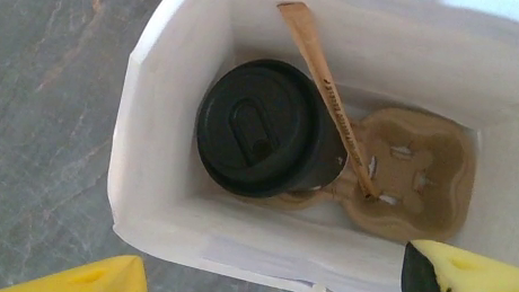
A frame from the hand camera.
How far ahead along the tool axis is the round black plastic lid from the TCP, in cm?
approximately 17.3 cm

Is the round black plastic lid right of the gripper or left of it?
left

